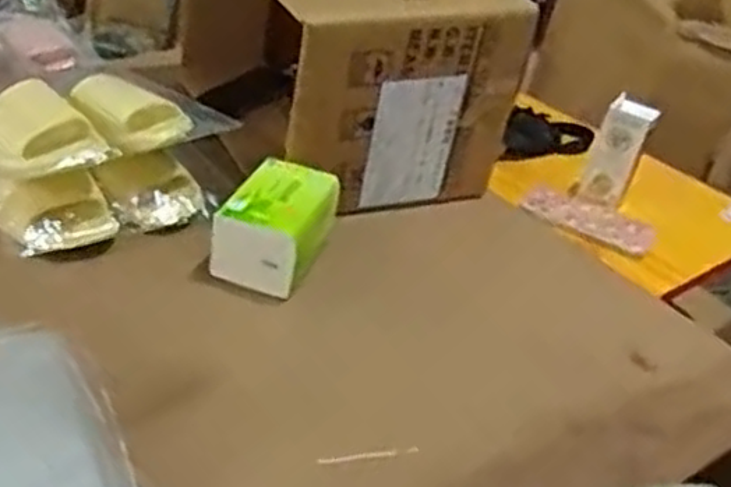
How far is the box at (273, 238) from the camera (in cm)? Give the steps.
Endpoints: (292, 162), (248, 291)
Real span ≈ 14.5 cm
Span in pixels = √((292 − 248)² + (291 − 162)²) = 136 px
Focal length ≈ 890 px
Depth = focal length × real span ÷ span in pixels = 890 × 14.5 ÷ 136 = 94.9 cm
